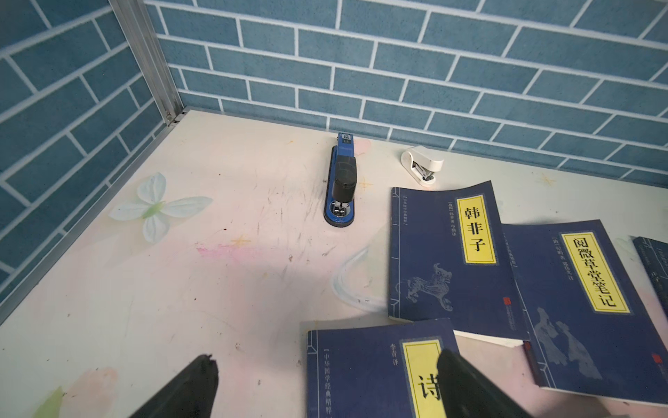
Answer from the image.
- Would lining up on the small white stapler at x=421, y=160 mean heading right? (yes/no)
= yes
- i need the depth for the book at x=451, y=273
(in inches) Leave out the unit.
= 10.3
- Forward distance along the gripper's pointing direction, fingertips to the small white stapler at x=421, y=160 (inches)? Leave out the unit.
= 11.5
- How far sideways must you move the gripper to be aligned with the book at x=451, y=273 (inches)?
= 5.5 right
- In the eye-in-hand camera, how far vertically is the small white stapler at x=421, y=160 from the gripper's approach line (inches)?
= 0.3 up
